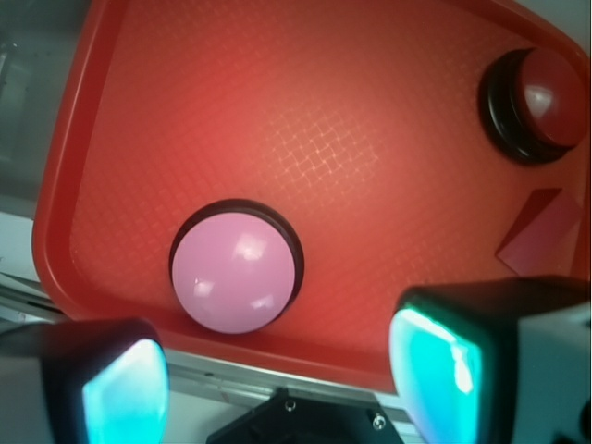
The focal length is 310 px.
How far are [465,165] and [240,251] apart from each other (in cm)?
16.9

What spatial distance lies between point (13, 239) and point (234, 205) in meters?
0.157

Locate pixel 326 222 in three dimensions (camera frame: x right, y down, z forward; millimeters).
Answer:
(31, -3, 206)

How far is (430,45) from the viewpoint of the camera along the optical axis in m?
0.207

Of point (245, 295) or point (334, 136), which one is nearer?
point (245, 295)

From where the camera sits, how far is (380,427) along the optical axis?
0.187 m

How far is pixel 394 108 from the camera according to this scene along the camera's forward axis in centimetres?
20.6

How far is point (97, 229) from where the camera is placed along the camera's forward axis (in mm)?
198

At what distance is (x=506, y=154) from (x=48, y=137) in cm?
32.2

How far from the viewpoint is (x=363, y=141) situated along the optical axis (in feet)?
0.675

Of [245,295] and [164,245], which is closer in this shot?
[245,295]

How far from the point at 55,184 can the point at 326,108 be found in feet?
0.592

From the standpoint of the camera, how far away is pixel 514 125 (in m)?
0.197

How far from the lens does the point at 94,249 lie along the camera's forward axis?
19.8 cm

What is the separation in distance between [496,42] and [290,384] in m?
0.288

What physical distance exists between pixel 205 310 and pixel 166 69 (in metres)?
0.157

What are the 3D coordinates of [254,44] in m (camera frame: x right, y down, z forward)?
(-0.018, -0.122, 0.200)

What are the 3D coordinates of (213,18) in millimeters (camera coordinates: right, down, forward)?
(-46, -140, 198)

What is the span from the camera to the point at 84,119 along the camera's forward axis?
189 mm

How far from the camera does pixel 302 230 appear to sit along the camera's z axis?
20.5cm
